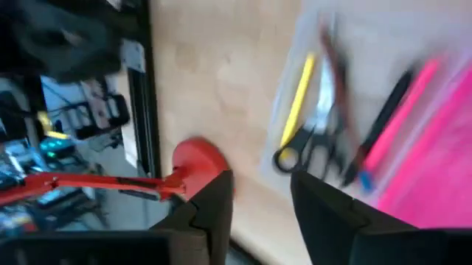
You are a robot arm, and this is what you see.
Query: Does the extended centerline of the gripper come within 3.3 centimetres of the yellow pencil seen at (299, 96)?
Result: No
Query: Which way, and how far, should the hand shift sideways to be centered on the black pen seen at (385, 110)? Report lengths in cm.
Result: Right by 12.8 centimetres
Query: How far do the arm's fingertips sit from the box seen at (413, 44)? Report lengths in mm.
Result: About 188 millimetres
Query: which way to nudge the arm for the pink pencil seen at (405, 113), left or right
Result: Right
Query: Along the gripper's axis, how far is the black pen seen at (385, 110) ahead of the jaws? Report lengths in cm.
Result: About 12.2 centimetres
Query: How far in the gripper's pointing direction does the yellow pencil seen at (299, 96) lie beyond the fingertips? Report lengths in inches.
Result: About 7.1 inches
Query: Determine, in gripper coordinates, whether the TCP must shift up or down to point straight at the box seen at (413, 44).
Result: Up
